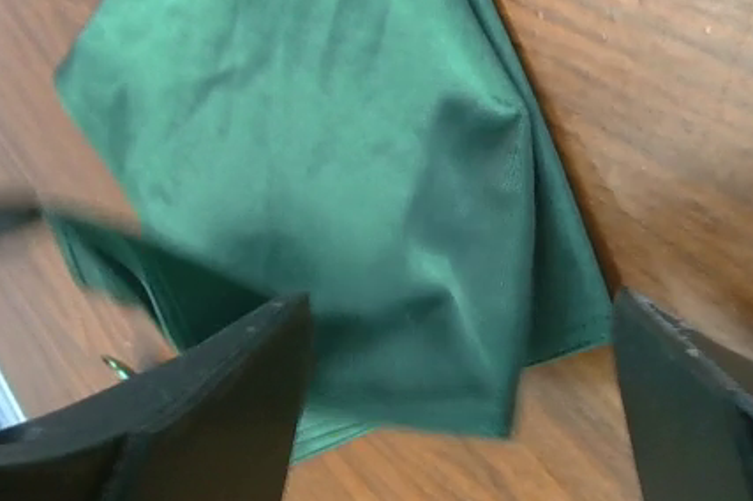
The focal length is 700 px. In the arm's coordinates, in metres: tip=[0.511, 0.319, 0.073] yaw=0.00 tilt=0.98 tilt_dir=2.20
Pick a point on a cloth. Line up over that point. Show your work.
Cloth: at (293, 78)
Going straight down, the gripper lands at: (579, 270)
Gap right in the picture: about -0.125 m
Gap up in the picture: about 0.056 m
Picture right, in the arm's axes = (cos(yaw), sin(yaw)) = (cos(0.00), sin(0.00)) = (1.000, 0.000)
Picture up, in the arm's axes = (-sin(yaw), cos(yaw)) = (0.000, 1.000)
Move = gap right * picture right + gap up * picture up = -0.125 * (1.000, 0.000) + 0.056 * (0.000, 1.000) = (-0.125, 0.056) m
Goal = tip + move = (0.511, 0.319) + (-0.125, 0.056) = (0.386, 0.375) m
Distance to move = sqrt((-0.125)^2 + 0.056^2) = 0.137 m
Lined up before moving (within 0.02 m)? 0.137 >= 0.02, so no
